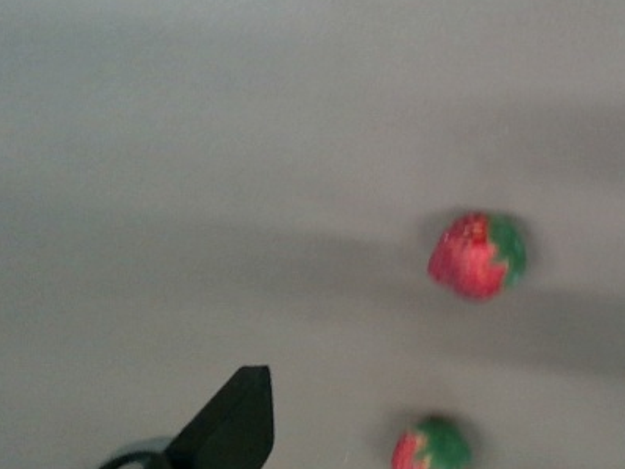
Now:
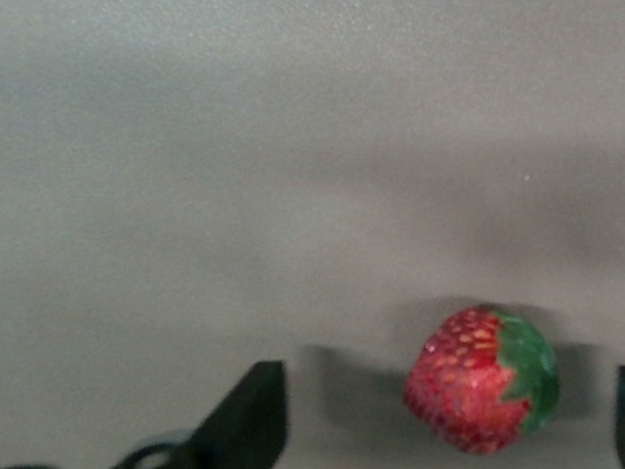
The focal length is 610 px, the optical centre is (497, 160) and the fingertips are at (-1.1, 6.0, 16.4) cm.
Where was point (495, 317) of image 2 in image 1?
[485, 219]
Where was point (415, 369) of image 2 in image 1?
[434, 253]
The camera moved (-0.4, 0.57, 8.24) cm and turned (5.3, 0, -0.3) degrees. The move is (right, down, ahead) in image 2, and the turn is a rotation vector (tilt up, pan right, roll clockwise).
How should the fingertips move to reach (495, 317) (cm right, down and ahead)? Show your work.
Same point in image 1: (485, 219)
Lens distortion: small
Without the rotation = (485, 219) rotated by (-5.3, 0, 0.3) degrees = (484, 277)
Disparity in y = 277 - 317 = -40 px
Pixels from centre = 277 - 160 = 117 px
Depth = (focal length × move down - pixels from centre × move ahead) / disparity = (610 × 0.57 - 117 × 8.24) / (-40) = (347.7 - 964.08) / (-40) = -616.38 / (-40) = 15.4 cm
Right of the camera = (x - centre x) × depth / focal length = (495 - 497) × 15.4 / 610 = -0.1 cm
Down from the camera = (y - centre y) × depth / focal length = (317 - 160) × 15.4 / 610 = 4.0 cm
From the fingertips = (right, down, depth) - fingertips = (-0.1, 4.0, 15.4) - (-1.1, 6.0, 16.4) = (1.0, -2.0, -1.0) cm
Between the fingers? no
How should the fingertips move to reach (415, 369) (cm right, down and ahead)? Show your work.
Same point in image 1: (434, 253)
Lens distortion: small
Without the rotation = (434, 253) rotated by (-5.3, 0, 0.3) degrees = (432, 311)
Disparity in y = 311 - 369 = -58 px
Pixels from centre = 311 - 160 = 151 px
Depth = (focal length × move down - pixels from centre × move ahead) / disparity = (610 × 0.57 - 151 × 8.24) / (-58) = (347.7 - 1244.24) / (-58) = -896.54 / (-58) = 15.5 cm
Right of the camera = (x - centre x) × depth / focal length = (415 - 497) × 15.5 / 610 = -2.1 cm
Down from the camera = (y - centre y) × depth / focal length = (369 - 160) × 15.5 / 610 = 5.3 cm
From the fingertips = (right, down, depth) - fingertips = (-2.1, 5.3, 15.5) - (-1.1, 6.0, 16.4) = (-1.0, -0.7, -0.9) cm
Between the fingers? yes
